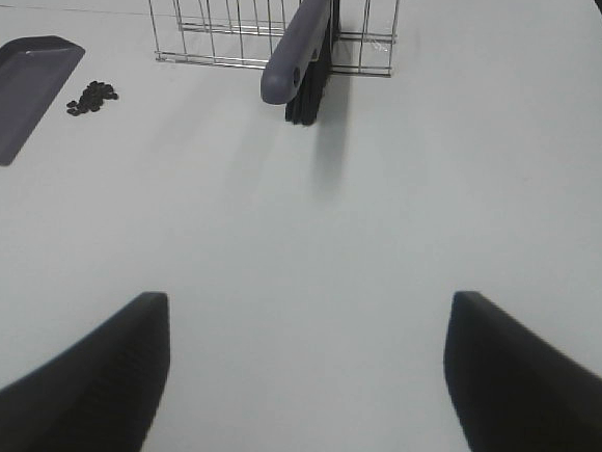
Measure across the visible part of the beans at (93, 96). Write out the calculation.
True span: about 6.0 cm
Edges: (68, 112), (111, 86)
Span in pixels = sqrt((111 - 68)^2 + (112 - 86)^2) = 50 px
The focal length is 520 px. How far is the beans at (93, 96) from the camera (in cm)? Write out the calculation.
Distance from the camera = focal length * true span / span in pixels = 520 * 6.0 / 50 = 62.4 cm
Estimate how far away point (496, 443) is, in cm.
9.6
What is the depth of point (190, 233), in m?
0.465
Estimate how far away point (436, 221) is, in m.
0.470
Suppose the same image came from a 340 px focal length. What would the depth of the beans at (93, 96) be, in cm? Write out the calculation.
Distance from the camera = focal length * true span / span in pixels = 340 * 6.0 / 50 = 40.8 cm
